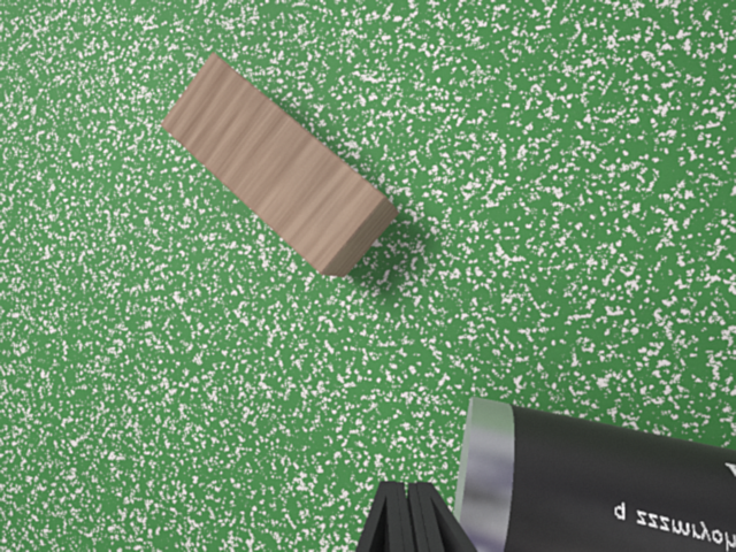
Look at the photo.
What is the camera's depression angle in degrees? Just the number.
76
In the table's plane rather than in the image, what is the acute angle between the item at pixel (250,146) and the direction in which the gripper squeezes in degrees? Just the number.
40
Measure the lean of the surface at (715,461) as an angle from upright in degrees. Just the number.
19
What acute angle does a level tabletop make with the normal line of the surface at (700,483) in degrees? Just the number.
40
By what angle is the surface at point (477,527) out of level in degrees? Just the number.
5
